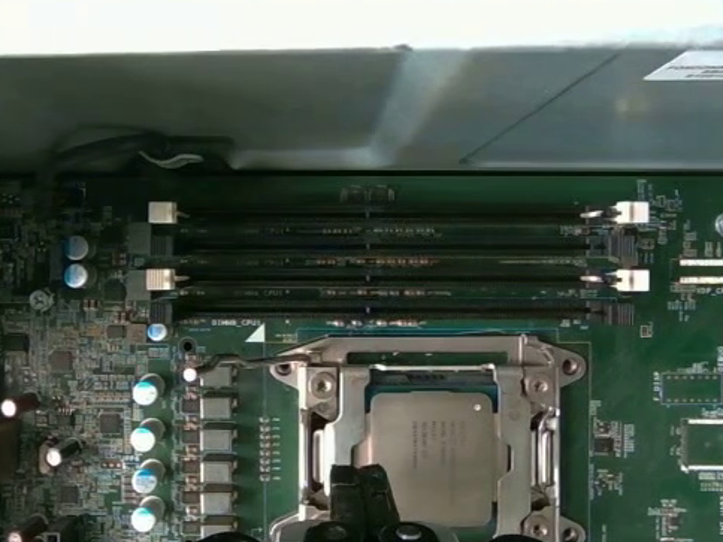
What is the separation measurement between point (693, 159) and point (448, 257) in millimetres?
79

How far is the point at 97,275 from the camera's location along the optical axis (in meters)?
0.191

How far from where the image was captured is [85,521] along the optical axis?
0.194 meters

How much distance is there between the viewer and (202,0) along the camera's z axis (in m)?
0.046

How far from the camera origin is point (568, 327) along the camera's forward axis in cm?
20.1

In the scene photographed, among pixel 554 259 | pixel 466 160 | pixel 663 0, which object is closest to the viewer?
pixel 663 0

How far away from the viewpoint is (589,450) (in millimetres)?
203

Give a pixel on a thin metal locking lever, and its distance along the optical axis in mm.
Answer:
(259,360), 191 mm

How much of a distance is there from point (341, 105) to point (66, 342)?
127 millimetres

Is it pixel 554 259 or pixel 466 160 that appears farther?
pixel 554 259

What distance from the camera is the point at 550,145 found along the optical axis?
158 mm

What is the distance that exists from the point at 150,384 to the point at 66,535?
5.6 centimetres

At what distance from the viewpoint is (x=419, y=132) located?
14.0 centimetres

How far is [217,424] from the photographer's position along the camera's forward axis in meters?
0.192

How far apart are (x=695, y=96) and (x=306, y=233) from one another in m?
0.116

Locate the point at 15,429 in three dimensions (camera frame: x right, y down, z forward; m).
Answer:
(-0.115, 0.053, 0.188)

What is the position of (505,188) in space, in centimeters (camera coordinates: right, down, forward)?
(4.7, -2.7, 19.8)

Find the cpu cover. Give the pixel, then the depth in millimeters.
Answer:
(338, 408), 191 millimeters

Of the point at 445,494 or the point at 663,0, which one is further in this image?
the point at 445,494
